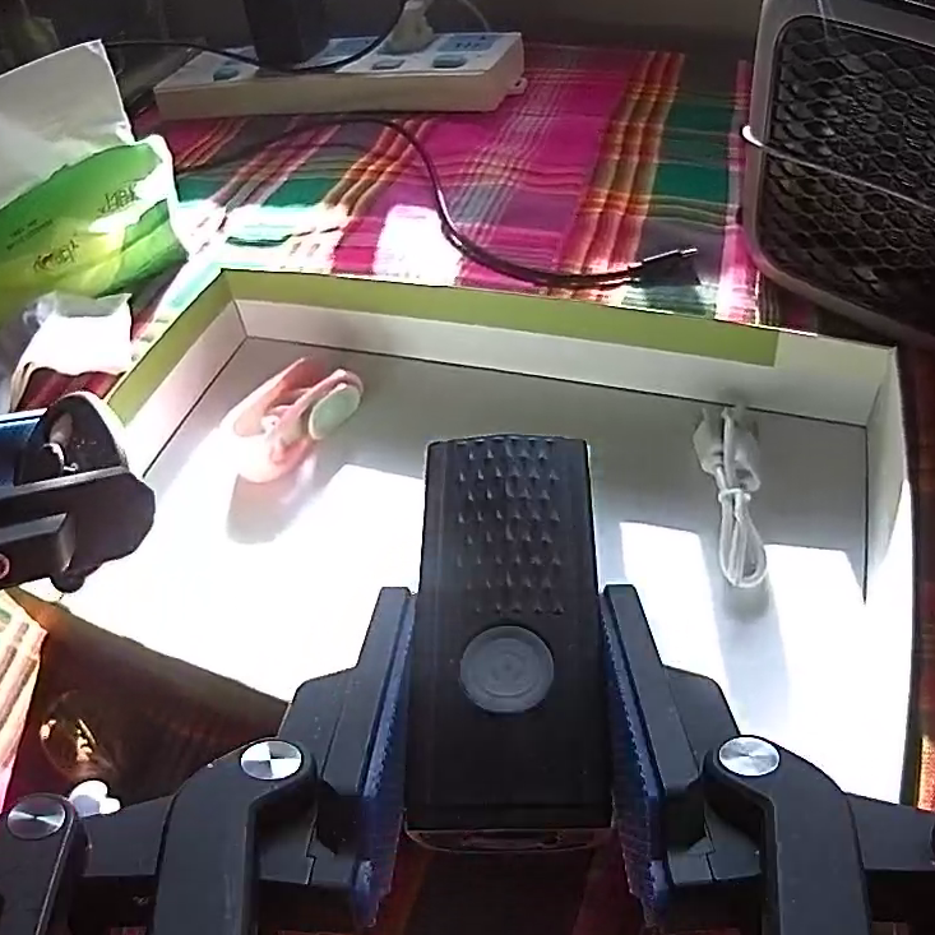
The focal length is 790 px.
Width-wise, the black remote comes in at 2.7 cm.
